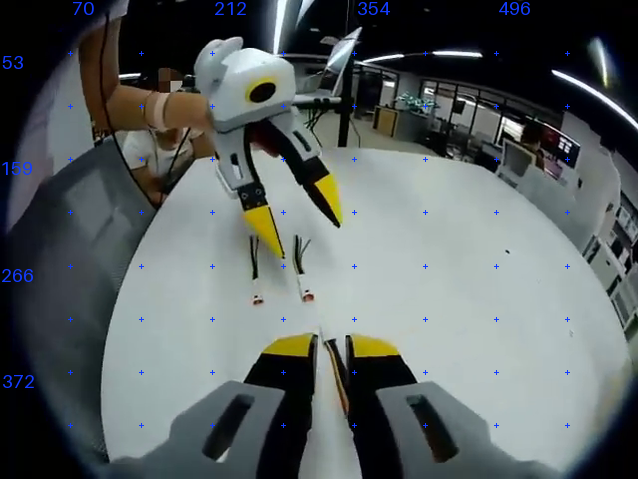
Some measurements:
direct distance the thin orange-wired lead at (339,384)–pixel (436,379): 84 millimeters
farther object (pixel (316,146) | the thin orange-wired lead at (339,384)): Pixel (316,146)
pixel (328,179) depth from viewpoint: 190 millimeters
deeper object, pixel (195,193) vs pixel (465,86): Pixel (465,86)
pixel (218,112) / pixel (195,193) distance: 261 millimeters
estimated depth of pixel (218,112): 128 millimeters
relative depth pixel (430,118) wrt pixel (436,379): 3807 millimeters
